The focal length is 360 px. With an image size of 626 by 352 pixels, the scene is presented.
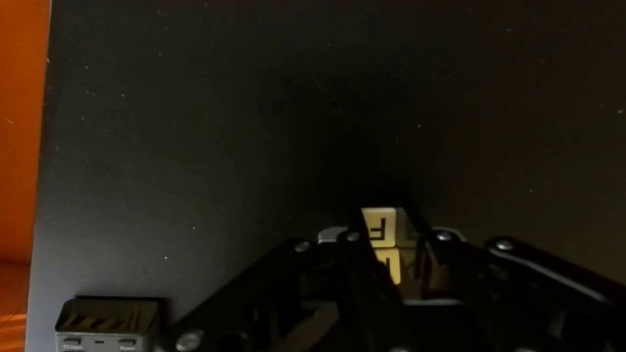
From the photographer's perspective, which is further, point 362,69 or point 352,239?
point 362,69

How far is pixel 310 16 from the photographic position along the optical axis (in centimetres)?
15.2

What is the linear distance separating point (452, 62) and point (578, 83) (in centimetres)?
5.8

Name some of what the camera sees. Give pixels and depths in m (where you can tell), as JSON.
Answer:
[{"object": "lettered block", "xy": [391, 262]}, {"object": "pale small block", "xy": [380, 228], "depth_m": 0.166}]

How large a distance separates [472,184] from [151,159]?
0.151 m

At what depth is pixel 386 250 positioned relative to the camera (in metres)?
0.167

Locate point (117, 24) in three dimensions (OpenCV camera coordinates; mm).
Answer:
(-83, -65, 151)

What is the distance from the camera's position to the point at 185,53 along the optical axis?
155 mm

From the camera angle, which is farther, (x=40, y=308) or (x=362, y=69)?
(x=40, y=308)

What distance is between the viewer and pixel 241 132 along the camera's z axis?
0.536 feet

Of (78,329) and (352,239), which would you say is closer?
(352,239)

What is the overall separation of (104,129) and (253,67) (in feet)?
0.241

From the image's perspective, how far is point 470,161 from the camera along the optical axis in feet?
0.552

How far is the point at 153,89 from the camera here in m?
0.158

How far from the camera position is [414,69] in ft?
0.519

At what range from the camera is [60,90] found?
158 mm

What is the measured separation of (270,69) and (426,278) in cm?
10.7

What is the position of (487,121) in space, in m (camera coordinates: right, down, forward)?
(0.078, -0.026, 0.164)
